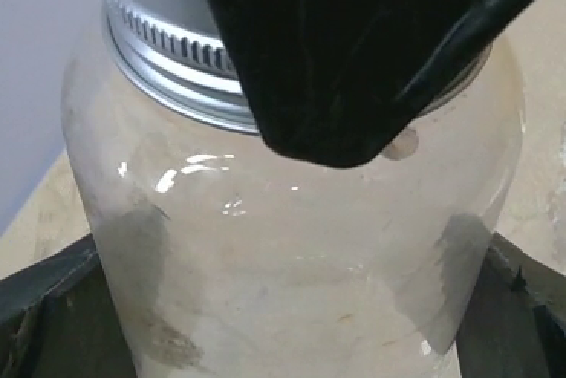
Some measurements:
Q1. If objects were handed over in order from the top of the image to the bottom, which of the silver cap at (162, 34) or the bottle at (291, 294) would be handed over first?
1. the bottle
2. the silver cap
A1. 2

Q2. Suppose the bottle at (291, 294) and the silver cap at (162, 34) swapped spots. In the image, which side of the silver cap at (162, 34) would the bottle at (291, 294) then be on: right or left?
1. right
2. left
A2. 2

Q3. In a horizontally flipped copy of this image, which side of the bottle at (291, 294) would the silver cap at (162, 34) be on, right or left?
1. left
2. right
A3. 2

